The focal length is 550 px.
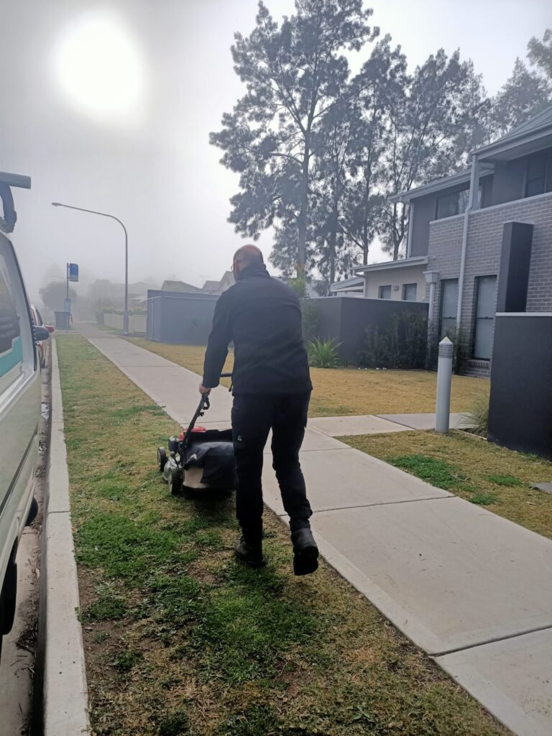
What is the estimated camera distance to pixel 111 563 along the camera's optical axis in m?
3.28

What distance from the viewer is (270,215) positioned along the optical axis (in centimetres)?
3400

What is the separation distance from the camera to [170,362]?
15.6 meters

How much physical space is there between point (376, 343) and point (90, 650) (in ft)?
46.1

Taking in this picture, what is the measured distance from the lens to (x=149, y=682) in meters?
2.27

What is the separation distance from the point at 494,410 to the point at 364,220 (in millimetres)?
30447

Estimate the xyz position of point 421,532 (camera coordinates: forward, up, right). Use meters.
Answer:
(3.80, -1.13, 1.00)

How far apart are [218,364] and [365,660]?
1806mm

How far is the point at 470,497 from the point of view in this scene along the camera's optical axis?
4.57 meters

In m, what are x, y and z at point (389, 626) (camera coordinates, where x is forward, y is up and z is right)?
(2.68, -1.25, 0.55)

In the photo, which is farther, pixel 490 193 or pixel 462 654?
pixel 490 193

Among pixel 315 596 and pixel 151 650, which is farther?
pixel 315 596

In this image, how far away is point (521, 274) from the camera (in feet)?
41.0

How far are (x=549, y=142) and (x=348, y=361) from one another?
24.2ft

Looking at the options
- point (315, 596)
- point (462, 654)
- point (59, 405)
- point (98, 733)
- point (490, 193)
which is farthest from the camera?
point (490, 193)

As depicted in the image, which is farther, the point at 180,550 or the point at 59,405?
the point at 59,405

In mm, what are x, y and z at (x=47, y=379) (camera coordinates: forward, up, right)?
(12336, -264, -5096)

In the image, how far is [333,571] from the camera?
10.6ft

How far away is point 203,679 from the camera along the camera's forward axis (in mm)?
2273

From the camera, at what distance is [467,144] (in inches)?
1358

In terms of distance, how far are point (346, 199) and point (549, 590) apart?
3429 centimetres

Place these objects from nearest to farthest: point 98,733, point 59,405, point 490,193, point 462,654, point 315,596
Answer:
point 98,733 < point 462,654 < point 315,596 < point 59,405 < point 490,193

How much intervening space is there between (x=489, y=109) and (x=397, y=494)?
3707 centimetres
